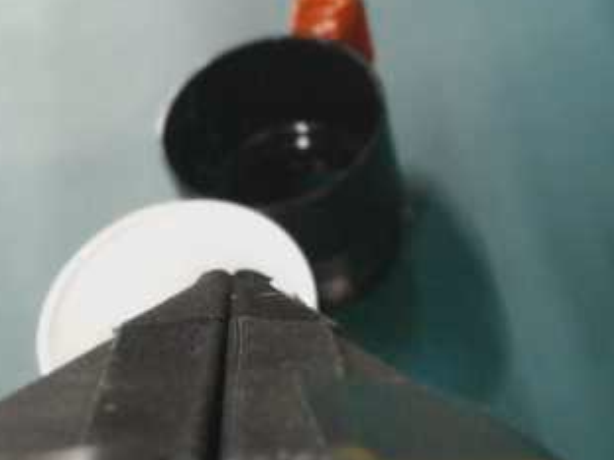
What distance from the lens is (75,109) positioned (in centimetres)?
50.0

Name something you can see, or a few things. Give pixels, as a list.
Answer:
- cup [144, 289]

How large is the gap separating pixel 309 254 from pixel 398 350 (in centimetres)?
4.4

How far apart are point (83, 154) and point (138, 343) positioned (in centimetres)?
39.9

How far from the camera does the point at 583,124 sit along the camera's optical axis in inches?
17.46

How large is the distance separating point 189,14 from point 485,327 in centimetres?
20.3

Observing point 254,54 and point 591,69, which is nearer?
point 254,54

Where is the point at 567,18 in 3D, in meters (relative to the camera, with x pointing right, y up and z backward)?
(0.100, 0.081, -0.478)

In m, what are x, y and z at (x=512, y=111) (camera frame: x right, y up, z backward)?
(0.075, 0.043, -0.454)

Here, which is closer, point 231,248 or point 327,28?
point 231,248

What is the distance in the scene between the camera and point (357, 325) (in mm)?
409

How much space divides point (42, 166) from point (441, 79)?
6.22 inches

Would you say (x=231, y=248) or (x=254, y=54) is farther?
(x=254, y=54)

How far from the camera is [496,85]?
1.519 feet

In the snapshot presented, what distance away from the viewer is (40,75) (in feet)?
1.695

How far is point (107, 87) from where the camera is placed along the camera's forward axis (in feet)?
1.654

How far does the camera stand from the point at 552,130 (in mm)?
444

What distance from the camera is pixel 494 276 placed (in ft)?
1.346
